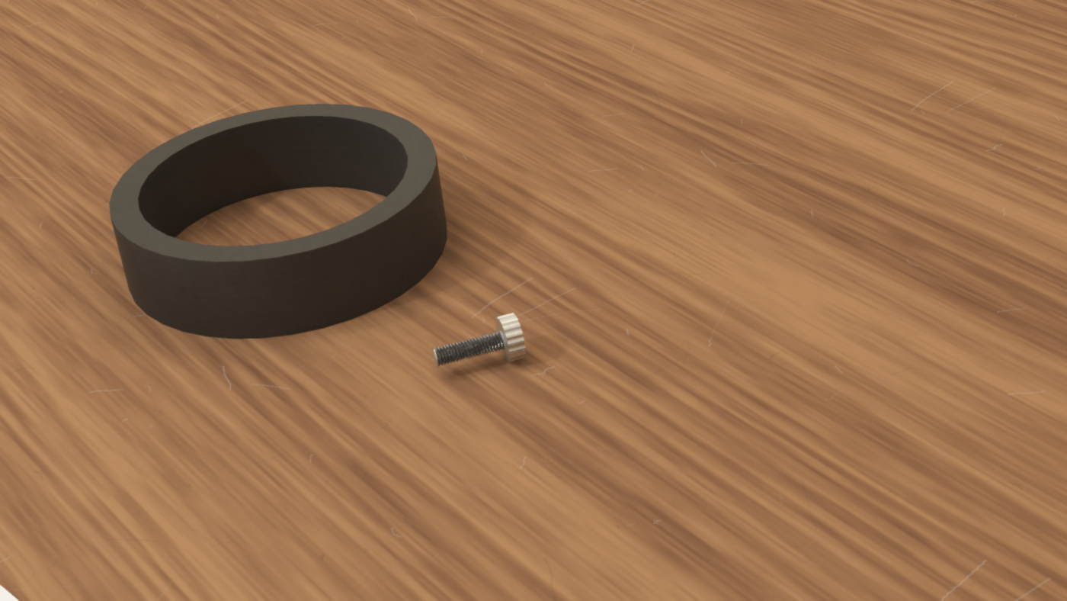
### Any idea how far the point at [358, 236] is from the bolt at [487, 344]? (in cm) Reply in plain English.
It's about 4.9 cm.

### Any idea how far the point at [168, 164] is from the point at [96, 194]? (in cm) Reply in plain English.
It's about 4.8 cm.

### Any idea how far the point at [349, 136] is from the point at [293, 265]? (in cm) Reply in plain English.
It's about 7.9 cm.

